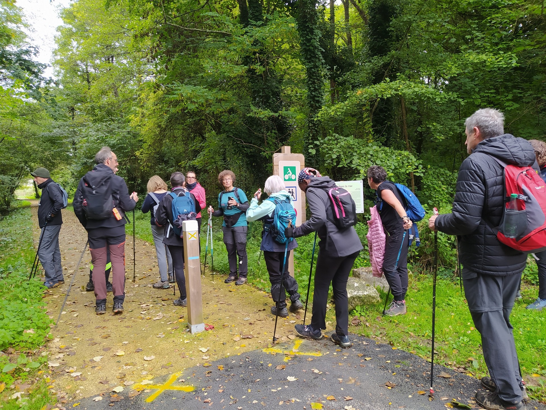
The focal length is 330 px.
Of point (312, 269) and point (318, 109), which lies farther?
point (318, 109)

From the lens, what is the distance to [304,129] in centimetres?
1163

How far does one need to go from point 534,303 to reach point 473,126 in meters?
3.60

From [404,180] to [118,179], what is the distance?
22.8 feet

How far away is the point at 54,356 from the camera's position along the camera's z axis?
12.8 feet

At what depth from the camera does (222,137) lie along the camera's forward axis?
13.0 metres

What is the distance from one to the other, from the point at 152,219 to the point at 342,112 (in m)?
6.00

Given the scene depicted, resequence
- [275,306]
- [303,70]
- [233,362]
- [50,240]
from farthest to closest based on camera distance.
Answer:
1. [303,70]
2. [50,240]
3. [275,306]
4. [233,362]

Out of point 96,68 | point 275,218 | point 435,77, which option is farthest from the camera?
point 96,68

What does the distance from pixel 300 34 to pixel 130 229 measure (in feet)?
32.0

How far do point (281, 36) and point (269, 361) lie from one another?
9.85 metres

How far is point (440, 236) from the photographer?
22.5ft

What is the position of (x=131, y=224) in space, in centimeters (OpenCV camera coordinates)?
(-619, 84, 1428)

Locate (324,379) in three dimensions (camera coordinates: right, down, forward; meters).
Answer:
(0.52, 1.74, 3.27)

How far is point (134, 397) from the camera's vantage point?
313 centimetres

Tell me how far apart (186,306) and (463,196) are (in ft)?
13.7

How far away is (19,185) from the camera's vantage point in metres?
26.4

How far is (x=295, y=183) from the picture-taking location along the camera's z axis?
5.90 m

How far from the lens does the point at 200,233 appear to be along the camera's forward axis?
37.2 feet

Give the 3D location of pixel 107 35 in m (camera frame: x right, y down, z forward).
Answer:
(-9.43, -9.64, 18.58)

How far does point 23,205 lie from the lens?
28.9 meters

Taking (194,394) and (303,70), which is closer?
(194,394)

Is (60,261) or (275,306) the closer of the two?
(275,306)
